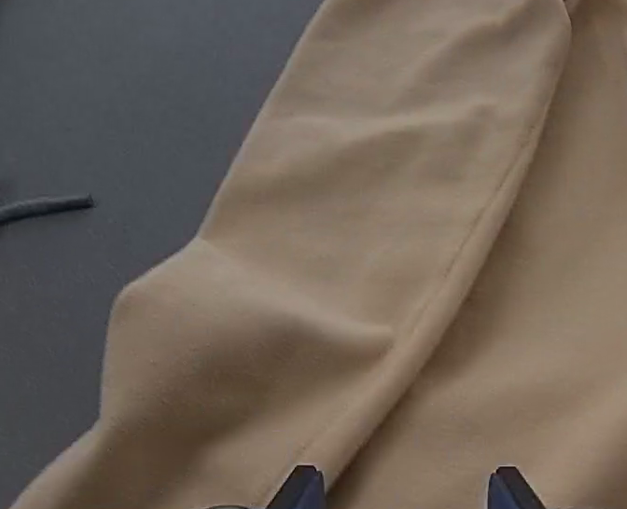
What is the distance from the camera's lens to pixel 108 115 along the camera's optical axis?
0.321 m

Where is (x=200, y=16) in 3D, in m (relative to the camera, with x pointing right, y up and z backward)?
(-0.062, 0.126, -0.353)

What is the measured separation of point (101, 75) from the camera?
33.8 centimetres

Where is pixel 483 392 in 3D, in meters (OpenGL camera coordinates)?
(0.056, -0.046, -0.223)

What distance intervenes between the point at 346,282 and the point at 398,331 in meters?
0.028

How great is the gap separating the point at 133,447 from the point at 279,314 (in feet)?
0.212

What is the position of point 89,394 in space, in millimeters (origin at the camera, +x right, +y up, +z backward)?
(-84, -50, -246)

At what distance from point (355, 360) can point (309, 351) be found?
0.016 m

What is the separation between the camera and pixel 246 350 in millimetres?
223

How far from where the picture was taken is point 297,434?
0.220 meters

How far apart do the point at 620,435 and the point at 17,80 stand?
1.099 feet

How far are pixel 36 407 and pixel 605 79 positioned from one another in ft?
0.910

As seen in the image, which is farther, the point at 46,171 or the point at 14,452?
the point at 46,171

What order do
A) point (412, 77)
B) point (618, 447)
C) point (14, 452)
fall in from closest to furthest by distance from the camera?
point (618, 447)
point (14, 452)
point (412, 77)

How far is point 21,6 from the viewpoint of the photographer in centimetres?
38.7

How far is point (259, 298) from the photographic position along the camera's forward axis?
234mm

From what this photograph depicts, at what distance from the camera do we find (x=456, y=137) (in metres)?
0.275

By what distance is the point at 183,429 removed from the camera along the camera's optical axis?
21.8cm

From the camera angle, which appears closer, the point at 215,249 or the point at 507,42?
the point at 215,249

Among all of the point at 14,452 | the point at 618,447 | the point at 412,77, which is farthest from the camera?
the point at 412,77

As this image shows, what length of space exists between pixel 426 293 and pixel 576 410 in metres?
0.066

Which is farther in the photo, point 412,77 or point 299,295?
point 412,77

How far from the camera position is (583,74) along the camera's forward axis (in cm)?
29.4
